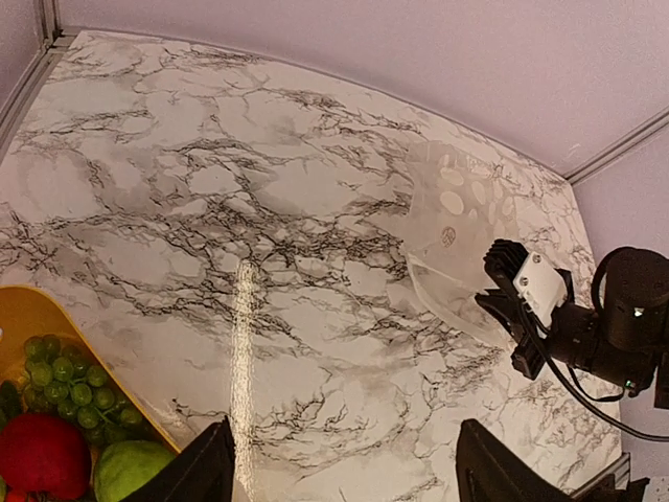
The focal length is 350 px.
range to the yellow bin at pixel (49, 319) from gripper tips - 0.26 m.
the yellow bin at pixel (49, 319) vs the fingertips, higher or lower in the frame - Higher.
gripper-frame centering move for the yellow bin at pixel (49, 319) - Left: 0.23 m, down: 0.05 m.
